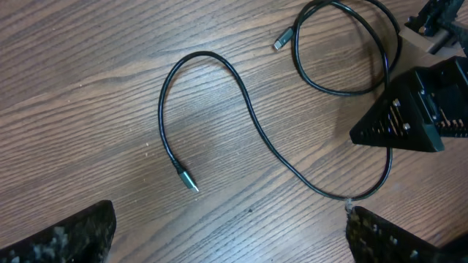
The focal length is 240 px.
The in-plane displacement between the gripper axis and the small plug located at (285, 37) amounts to 2.2 in right and 2.0 in up.
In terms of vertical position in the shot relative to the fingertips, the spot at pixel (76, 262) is further down.
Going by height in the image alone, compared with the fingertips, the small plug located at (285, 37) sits higher.
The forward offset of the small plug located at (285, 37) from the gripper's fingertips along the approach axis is 8.4 in.
